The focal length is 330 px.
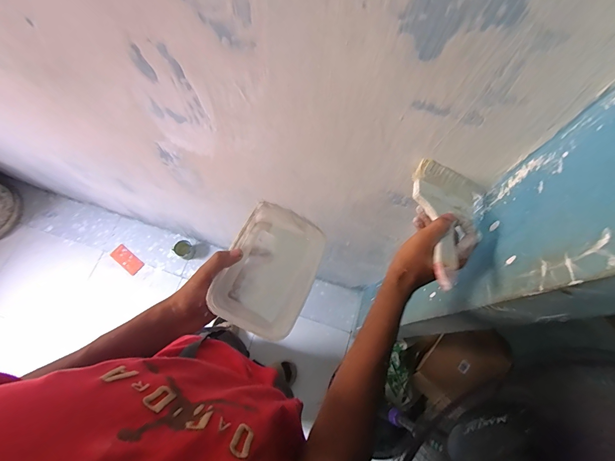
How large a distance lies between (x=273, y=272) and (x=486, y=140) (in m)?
0.331

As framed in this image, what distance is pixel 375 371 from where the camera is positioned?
0.427 meters

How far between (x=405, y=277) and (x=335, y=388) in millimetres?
170

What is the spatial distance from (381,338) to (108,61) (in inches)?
31.89

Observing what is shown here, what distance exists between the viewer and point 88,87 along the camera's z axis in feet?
2.597

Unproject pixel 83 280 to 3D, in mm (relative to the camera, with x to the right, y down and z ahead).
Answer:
(-1034, 229, 1512)

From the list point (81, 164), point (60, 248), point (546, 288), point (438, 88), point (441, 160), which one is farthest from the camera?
point (60, 248)

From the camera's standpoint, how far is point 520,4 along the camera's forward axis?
26.2 centimetres

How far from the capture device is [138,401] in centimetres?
26.3

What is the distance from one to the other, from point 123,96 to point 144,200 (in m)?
0.520

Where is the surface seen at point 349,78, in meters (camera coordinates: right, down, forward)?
(0.051, -0.183, 0.395)

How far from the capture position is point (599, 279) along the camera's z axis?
0.257 m

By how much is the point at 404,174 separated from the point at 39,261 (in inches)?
69.49

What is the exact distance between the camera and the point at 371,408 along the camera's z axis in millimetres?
413

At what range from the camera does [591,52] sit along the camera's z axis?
10.92 inches

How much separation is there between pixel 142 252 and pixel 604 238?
162.0 cm

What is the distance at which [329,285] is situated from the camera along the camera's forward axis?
1.469 meters

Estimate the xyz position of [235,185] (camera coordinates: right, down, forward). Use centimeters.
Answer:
(-18.4, -11.4, 83.8)

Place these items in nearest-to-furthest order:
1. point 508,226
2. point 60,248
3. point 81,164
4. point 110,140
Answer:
1. point 508,226
2. point 110,140
3. point 81,164
4. point 60,248

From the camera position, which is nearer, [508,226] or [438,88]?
[438,88]

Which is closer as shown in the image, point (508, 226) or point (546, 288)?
point (546, 288)

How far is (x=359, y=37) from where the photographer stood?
0.336 m

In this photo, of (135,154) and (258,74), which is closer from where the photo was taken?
(258,74)
